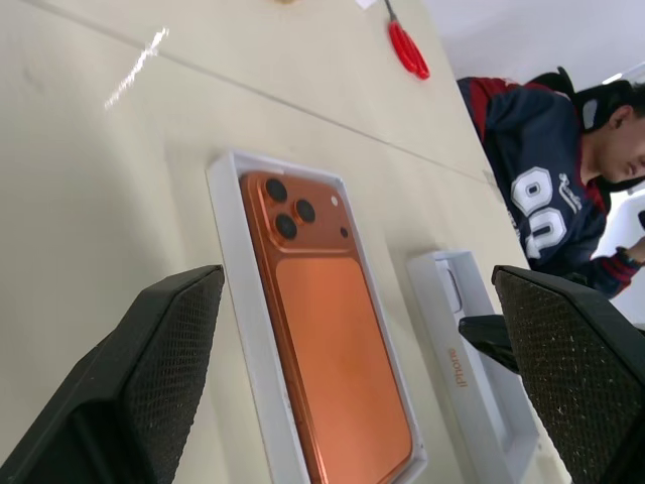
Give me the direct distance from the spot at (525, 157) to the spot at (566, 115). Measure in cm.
around 14.0 cm
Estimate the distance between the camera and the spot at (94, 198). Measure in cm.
around 15.2 cm
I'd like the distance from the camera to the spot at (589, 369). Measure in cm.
around 6.6 cm
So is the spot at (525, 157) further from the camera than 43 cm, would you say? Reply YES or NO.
YES
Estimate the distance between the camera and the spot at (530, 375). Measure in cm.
around 8.6 cm
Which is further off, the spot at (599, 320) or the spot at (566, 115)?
the spot at (566, 115)
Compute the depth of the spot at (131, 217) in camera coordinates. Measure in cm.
around 16.1 cm
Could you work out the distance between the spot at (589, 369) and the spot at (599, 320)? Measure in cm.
around 0.9 cm
